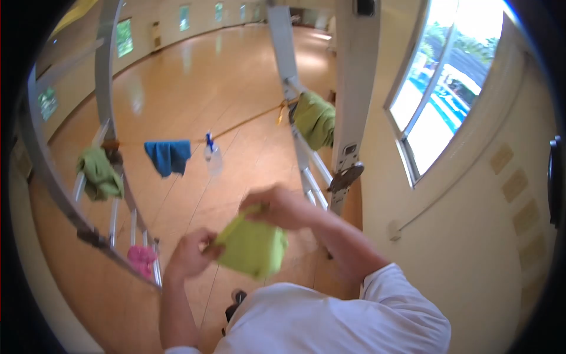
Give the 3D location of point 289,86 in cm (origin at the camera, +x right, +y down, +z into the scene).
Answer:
(1.0, -32.0, 54.7)

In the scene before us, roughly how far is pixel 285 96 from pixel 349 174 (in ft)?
1.16

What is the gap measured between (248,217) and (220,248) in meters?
0.10

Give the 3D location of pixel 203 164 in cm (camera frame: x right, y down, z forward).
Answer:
(-93.6, -20.1, 189.4)

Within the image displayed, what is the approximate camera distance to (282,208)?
29.8 cm

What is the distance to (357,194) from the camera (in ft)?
6.42

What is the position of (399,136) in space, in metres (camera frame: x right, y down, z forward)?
(0.946, -0.389, 1.272)

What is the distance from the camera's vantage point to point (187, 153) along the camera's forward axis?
1.978 feet

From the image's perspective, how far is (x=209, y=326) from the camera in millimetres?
1080

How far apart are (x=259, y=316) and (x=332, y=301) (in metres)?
0.14

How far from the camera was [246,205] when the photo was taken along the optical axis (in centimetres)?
31.2

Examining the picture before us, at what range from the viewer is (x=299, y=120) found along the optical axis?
432 millimetres

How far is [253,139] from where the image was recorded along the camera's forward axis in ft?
7.50

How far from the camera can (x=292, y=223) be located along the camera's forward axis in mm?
307

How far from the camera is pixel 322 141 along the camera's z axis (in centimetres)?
40.5
